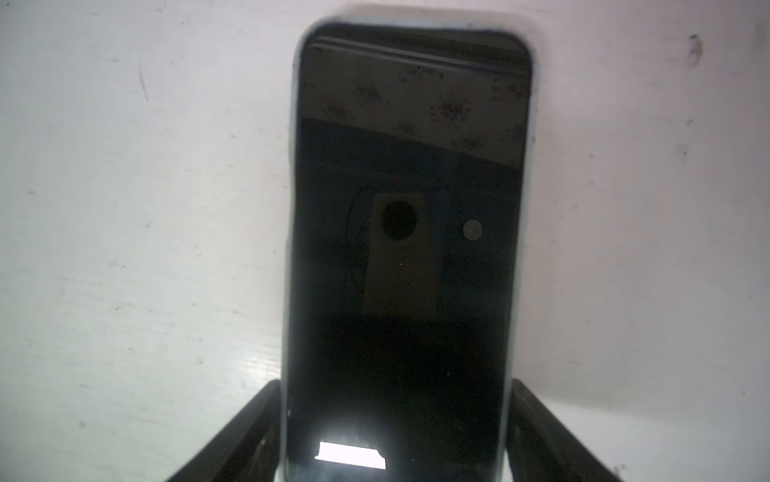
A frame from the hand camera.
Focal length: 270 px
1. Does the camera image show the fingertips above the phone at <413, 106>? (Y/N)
N
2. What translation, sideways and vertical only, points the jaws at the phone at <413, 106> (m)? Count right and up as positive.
(0.009, 0.084)
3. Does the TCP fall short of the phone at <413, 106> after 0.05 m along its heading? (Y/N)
N
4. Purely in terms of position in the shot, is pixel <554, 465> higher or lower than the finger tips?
lower
